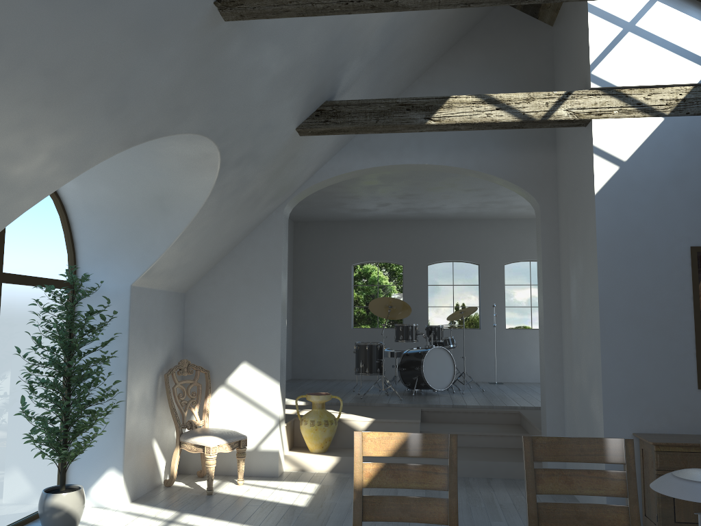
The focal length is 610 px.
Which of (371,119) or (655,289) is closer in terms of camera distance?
(655,289)

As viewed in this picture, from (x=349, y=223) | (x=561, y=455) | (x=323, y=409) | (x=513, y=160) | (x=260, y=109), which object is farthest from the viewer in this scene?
(x=349, y=223)

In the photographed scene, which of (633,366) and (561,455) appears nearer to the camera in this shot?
(561,455)

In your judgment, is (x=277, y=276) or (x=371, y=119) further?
(x=277, y=276)

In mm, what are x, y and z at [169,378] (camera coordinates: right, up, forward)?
(-1754, -1117, 5881)

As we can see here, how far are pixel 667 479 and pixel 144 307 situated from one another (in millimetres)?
4605

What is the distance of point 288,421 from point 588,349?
3155 mm

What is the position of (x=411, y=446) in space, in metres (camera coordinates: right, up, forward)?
(0.28, -0.83, 2.74)

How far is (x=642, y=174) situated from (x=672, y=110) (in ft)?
1.84

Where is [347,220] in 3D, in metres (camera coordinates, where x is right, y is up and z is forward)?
(-0.06, 0.80, 11.32)

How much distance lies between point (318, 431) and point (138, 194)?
119 inches

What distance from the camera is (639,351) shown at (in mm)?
4495

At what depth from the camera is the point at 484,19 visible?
6.21m

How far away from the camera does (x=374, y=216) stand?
1088 cm

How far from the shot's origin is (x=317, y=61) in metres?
4.37

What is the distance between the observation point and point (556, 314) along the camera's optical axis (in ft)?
19.1

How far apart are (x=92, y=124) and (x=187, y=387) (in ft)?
12.0

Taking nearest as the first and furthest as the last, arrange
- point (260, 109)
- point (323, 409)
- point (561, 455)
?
point (561, 455)
point (260, 109)
point (323, 409)

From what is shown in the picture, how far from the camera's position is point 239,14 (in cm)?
318

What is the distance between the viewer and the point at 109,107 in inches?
123

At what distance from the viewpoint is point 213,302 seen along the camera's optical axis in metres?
6.24

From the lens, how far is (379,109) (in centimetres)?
494

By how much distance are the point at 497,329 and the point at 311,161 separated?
6230 mm
